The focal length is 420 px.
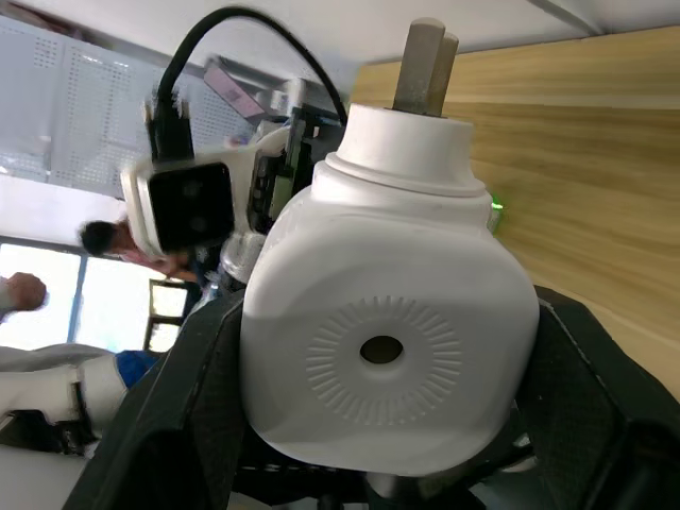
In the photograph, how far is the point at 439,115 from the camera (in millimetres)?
83

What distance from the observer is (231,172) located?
0.21 m

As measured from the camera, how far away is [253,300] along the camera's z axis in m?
0.07

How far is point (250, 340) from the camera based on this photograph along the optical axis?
0.08 metres

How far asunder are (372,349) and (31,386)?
0.36 meters

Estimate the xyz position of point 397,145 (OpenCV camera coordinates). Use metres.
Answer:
(0.011, -0.020, 0.075)

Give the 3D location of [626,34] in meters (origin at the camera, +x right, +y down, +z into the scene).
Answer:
(0.210, -0.163, 0.297)

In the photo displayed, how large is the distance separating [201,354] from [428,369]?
4.3cm

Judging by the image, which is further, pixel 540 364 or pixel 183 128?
pixel 183 128

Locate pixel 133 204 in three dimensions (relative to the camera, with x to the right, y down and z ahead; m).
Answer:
(-0.095, -0.024, 0.189)

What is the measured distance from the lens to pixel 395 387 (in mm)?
83

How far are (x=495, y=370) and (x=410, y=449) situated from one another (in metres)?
0.03

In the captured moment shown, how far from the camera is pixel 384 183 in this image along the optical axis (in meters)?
0.08

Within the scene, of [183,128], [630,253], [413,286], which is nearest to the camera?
[413,286]

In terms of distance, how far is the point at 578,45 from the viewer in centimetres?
32.7

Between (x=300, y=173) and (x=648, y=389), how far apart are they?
17.6 centimetres

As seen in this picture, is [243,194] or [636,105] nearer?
[243,194]

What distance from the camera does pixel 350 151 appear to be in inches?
3.20

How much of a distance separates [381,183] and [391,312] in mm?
24

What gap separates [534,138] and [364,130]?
32.6 centimetres

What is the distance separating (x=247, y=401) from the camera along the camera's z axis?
0.278 feet

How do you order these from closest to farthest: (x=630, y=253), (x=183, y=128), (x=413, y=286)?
1. (x=413, y=286)
2. (x=183, y=128)
3. (x=630, y=253)

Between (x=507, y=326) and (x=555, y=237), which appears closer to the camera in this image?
(x=507, y=326)
